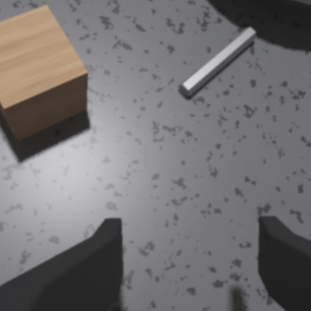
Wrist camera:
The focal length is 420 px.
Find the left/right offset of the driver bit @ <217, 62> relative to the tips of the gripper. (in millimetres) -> right 18
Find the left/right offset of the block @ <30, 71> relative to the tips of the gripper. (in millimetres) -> left 65
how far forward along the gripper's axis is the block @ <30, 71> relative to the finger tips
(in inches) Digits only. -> 1.4
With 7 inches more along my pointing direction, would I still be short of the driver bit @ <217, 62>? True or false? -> false
